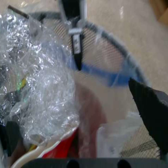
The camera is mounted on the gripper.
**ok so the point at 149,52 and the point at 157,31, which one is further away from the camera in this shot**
The point at 157,31

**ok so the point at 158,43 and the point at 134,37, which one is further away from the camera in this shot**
The point at 158,43

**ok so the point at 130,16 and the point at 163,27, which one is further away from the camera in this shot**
The point at 163,27

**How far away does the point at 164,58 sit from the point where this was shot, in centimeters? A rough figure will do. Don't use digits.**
One hundred three centimetres

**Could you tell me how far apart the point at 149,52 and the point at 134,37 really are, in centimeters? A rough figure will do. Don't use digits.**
Fifteen centimetres

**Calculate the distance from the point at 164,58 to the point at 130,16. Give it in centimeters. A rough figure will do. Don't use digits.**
Thirty-nine centimetres

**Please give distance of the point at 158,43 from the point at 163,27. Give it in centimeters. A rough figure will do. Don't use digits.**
Twenty-nine centimetres

